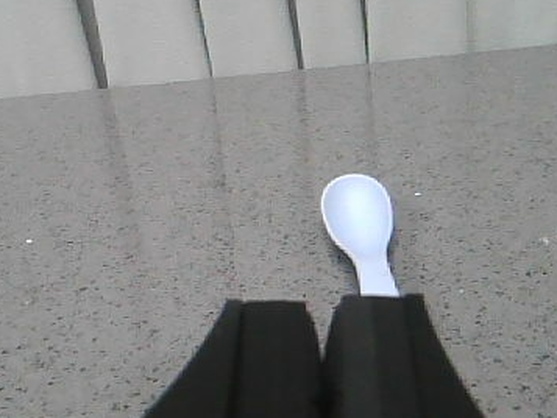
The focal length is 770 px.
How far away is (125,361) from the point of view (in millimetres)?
331

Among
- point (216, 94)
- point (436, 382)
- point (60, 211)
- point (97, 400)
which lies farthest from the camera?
point (216, 94)

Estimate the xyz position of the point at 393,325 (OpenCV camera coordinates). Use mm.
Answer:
(15, 15, 100)

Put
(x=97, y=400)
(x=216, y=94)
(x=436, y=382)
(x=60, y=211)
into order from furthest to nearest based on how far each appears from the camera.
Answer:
(x=216, y=94)
(x=60, y=211)
(x=97, y=400)
(x=436, y=382)

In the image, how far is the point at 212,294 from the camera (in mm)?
369

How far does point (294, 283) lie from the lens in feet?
1.212

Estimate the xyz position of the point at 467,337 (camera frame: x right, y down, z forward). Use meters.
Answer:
(0.077, 0.053, 0.317)

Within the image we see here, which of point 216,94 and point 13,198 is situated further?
point 216,94

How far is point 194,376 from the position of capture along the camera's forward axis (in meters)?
0.091

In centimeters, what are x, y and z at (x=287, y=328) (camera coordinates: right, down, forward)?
(0.1, 1.6, 10.4)

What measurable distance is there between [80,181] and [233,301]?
16.60 inches

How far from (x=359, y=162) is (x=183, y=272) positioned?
0.152 metres

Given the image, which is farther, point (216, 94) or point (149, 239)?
point (216, 94)

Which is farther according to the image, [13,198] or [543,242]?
[13,198]

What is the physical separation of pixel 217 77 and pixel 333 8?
12.1cm

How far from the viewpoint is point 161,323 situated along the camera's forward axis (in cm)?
35.3

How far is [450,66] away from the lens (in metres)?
0.655

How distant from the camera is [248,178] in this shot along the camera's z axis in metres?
0.485

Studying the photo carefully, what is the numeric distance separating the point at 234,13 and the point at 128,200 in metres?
0.257

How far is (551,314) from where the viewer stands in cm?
32.4

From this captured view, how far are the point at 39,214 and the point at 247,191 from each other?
12.4 cm

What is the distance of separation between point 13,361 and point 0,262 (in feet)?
0.313

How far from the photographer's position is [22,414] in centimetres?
31.0
